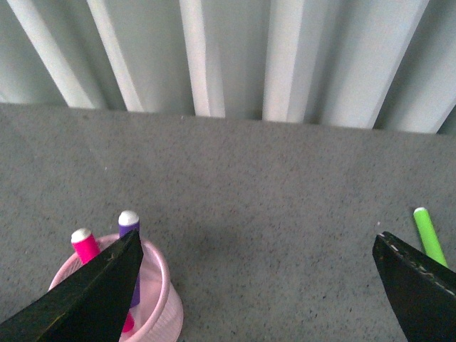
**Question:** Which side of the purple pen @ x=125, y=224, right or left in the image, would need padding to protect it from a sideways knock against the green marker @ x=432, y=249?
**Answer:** right

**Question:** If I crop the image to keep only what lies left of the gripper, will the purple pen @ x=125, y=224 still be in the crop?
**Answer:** yes

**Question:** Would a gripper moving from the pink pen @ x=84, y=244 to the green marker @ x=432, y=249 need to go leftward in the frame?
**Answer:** no

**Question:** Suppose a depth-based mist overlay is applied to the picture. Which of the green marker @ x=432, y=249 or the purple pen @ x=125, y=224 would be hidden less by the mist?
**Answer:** the purple pen

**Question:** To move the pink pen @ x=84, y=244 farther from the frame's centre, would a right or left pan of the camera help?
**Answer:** right

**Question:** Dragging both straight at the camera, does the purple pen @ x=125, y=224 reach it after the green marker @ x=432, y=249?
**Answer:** no

